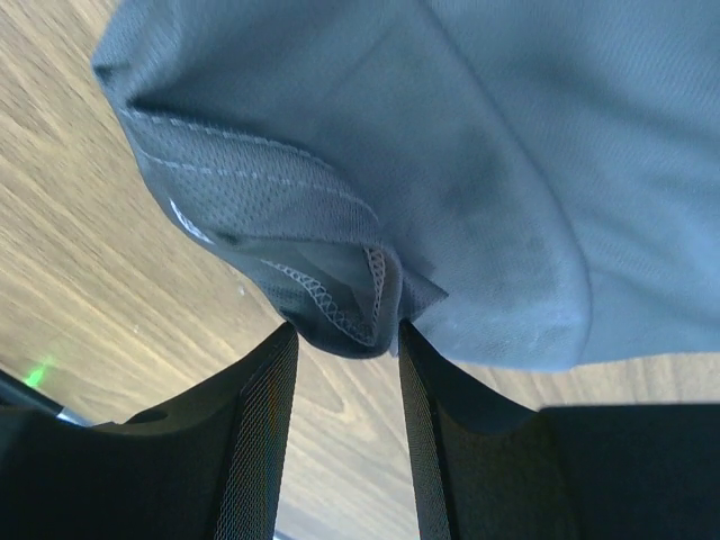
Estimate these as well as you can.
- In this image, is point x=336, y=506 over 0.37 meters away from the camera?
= nope
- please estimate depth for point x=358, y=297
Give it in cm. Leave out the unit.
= 13.9
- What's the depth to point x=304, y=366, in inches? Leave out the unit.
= 7.1
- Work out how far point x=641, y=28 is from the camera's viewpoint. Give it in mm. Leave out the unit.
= 97
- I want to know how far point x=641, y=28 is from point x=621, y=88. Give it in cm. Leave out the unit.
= 1.3
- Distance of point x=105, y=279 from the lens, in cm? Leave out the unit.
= 15.2
